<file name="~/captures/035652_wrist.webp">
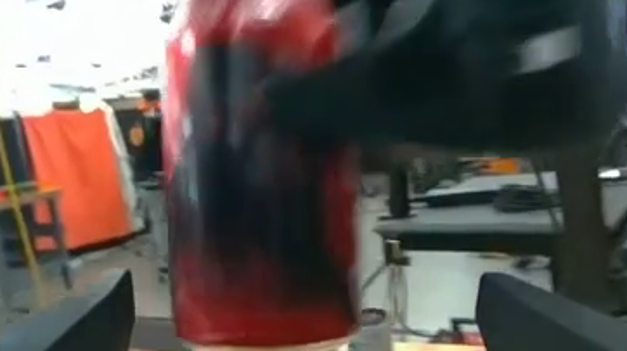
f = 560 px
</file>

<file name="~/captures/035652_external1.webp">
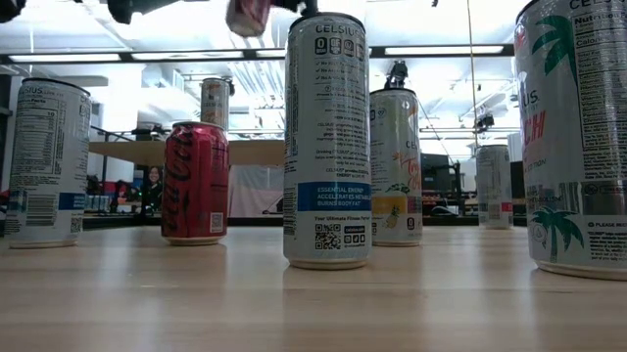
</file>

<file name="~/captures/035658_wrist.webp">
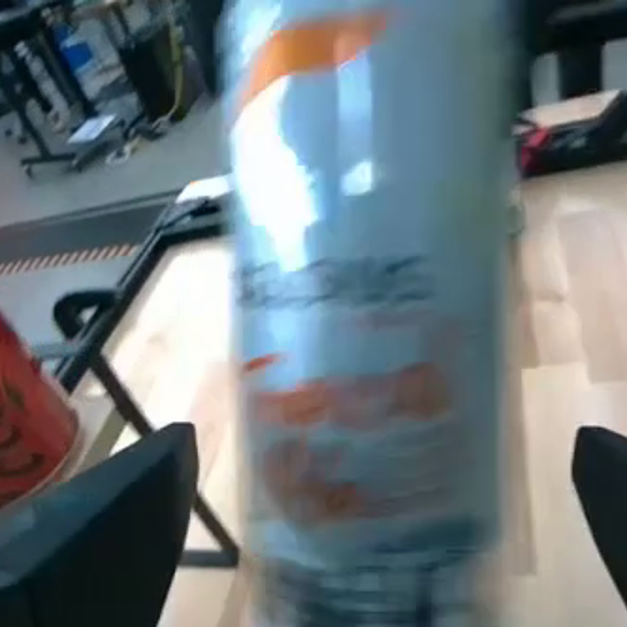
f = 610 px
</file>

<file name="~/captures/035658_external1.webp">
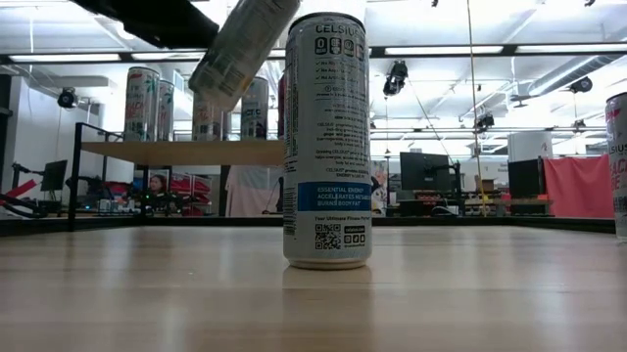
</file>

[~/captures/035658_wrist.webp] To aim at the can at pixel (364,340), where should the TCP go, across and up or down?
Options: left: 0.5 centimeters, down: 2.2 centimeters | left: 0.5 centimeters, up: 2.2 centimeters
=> left: 0.5 centimeters, up: 2.2 centimeters
